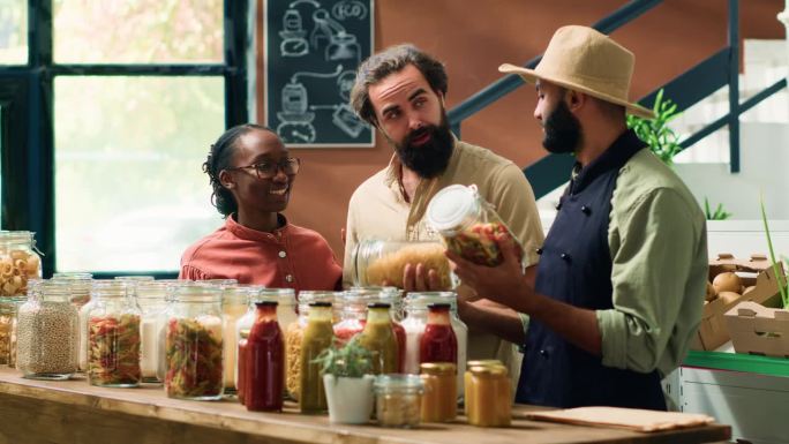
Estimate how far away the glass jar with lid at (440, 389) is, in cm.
213.3
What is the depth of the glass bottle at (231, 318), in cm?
247.9
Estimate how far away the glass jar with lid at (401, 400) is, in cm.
205.5
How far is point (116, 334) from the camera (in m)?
2.60
